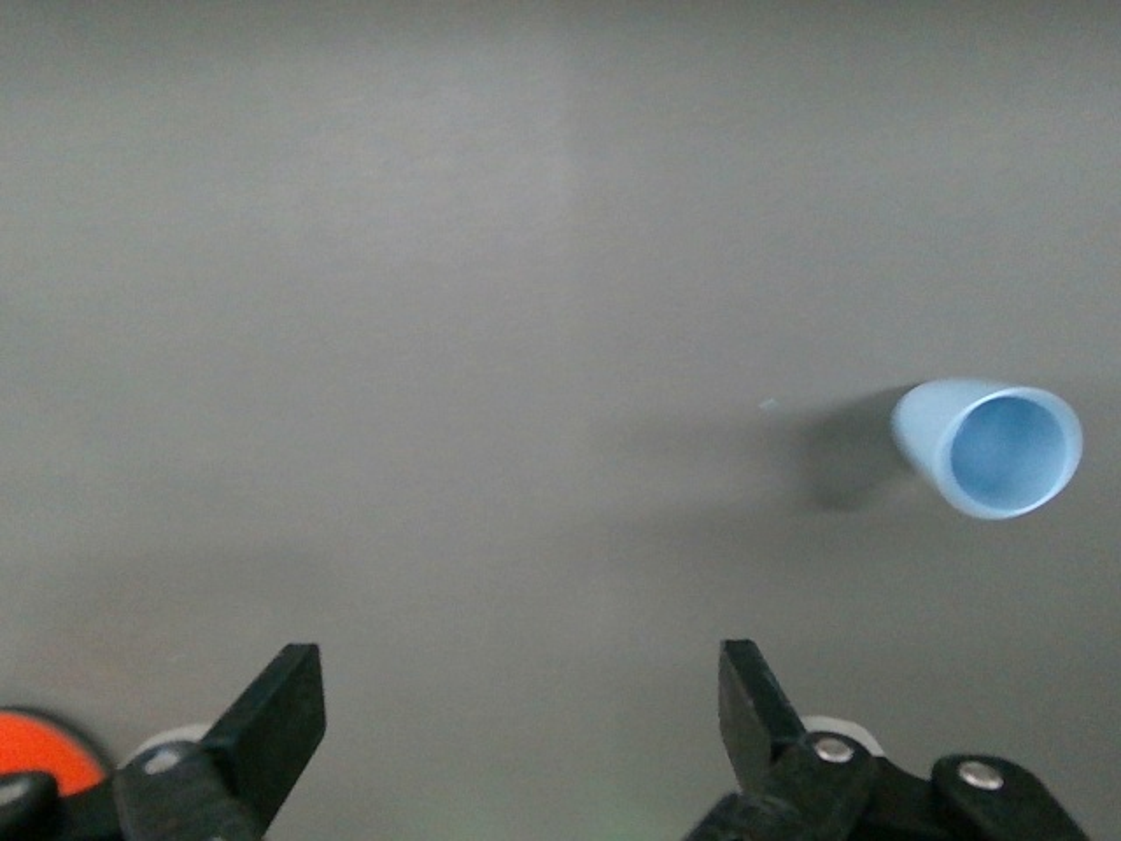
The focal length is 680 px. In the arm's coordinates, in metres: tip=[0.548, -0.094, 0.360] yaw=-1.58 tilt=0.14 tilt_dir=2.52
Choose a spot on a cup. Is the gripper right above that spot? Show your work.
Cup: pixel (999, 445)
Going straight down, the gripper lands at: (591, 412)
Gap right in the image: about 0.279 m
Gap up in the image: about -0.016 m
Image right, in the arm's axes = (cos(yaw), sin(yaw)) = (cos(-1.58), sin(-1.58)) = (-0.009, -1.000)
Image up, in the arm's axes = (-sin(yaw), cos(yaw)) = (1.000, -0.009)
Move = gap right * image right + gap up * image up = 0.279 * (-0.009, -1.000) + (-0.016) * (1.000, -0.009) = (-0.019, -0.279) m
New position = tip + move = (0.548, -0.094) + (-0.019, -0.279) = (0.529, -0.373) m
Distance to move = sqrt((-0.019)^2 + (-0.279)^2) = 0.280 m
Lined up (within 0.02 m)? 0.280 >= 0.02, so no
